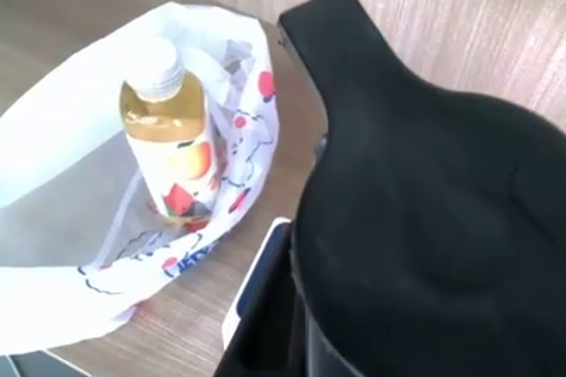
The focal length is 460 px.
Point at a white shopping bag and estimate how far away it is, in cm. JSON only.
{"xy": [42, 246], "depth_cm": 41.4}
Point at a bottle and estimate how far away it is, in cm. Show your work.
Pixel: (168, 125)
Endpoints: (131, 146), (211, 124)
Size in the image = sqrt((211 - 131)^2 + (146 - 124)^2) = 83 px
Actual size: about 6.3 cm
Depth = focal length * actual size / size in the image = 460 * 6.3 / 83 = 34.9 cm
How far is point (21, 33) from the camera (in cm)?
57.6
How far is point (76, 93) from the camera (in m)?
0.39
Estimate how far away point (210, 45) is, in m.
0.47
